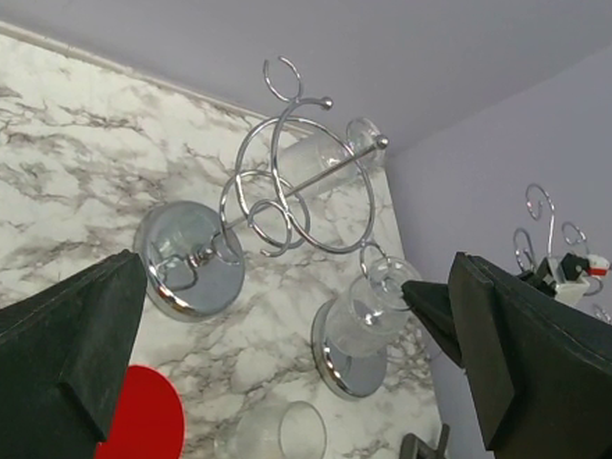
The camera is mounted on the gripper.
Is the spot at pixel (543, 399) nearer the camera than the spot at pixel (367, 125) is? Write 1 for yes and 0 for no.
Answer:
1
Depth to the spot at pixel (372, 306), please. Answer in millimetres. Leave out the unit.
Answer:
524
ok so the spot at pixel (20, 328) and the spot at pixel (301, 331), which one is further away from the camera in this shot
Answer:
spot at pixel (301, 331)
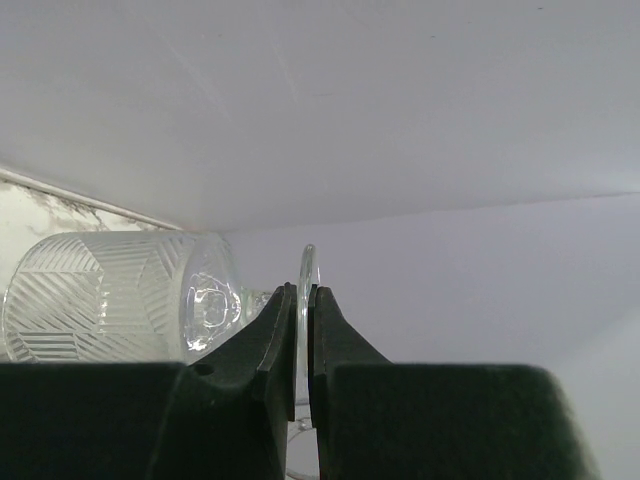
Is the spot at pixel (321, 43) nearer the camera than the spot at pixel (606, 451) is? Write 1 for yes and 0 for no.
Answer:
1
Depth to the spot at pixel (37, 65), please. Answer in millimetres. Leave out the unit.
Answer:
244
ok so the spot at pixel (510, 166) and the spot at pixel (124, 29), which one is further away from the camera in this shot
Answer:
spot at pixel (510, 166)
